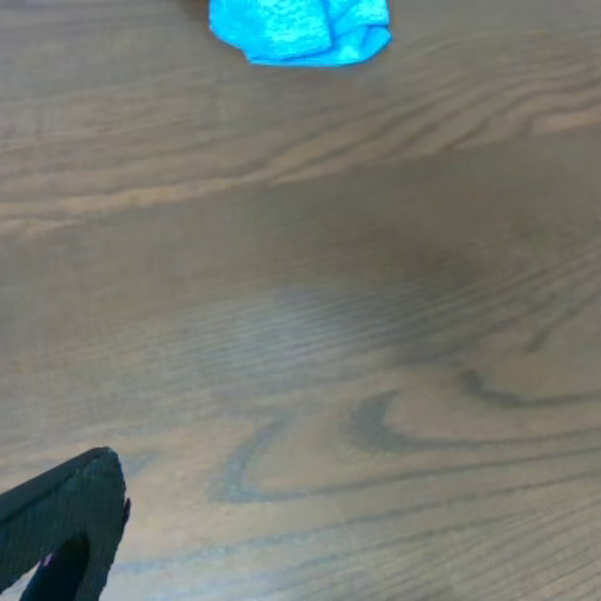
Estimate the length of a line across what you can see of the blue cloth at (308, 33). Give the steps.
Actual size ≈ 15.1 cm
Opposite edges: (216, 33), (389, 33)
Apparent size = 389 − 216 = 173 px
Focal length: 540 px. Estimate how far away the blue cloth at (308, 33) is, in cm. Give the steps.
Depth = focal length × actual size / apparent size = 540 × 15.1 / 173 = 47.1 cm
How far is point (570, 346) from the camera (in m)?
0.386
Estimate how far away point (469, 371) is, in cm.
37.4
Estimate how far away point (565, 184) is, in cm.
44.1
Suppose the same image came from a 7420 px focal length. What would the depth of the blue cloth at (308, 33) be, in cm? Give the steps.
Depth = focal length × actual size / apparent size = 7420 × 15.1 / 173 = 647.6 cm
